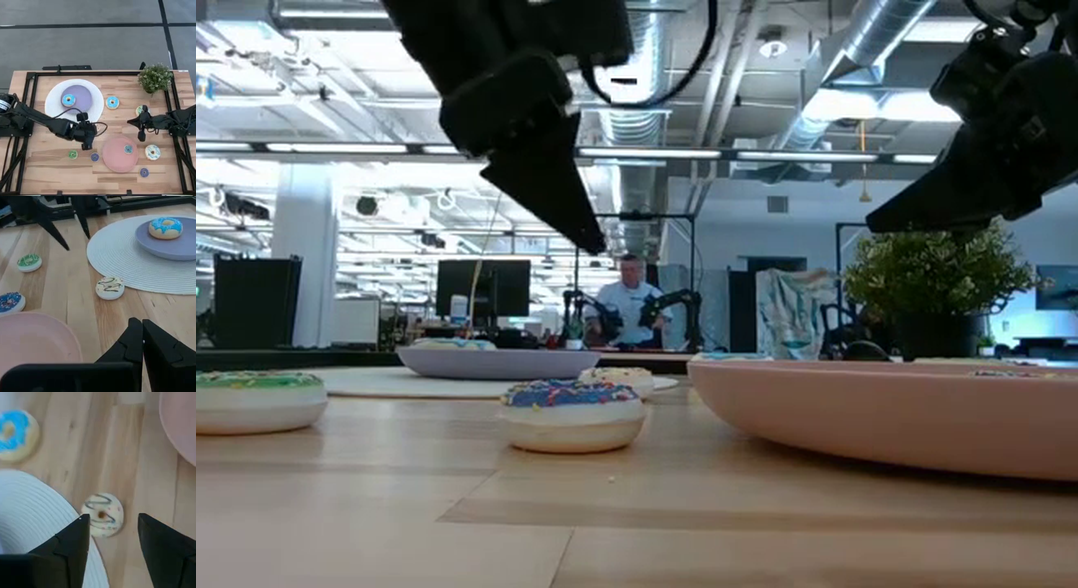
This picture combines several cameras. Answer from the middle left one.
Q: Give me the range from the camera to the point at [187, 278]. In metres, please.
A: 0.308 metres
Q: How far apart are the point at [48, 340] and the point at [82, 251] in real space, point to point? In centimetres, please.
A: 25.0 centimetres
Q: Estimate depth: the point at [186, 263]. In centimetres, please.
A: 34.1 centimetres
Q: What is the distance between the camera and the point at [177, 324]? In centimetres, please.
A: 24.2 centimetres
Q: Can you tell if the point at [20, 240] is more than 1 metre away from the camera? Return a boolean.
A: false
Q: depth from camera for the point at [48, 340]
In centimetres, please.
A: 24.9 centimetres
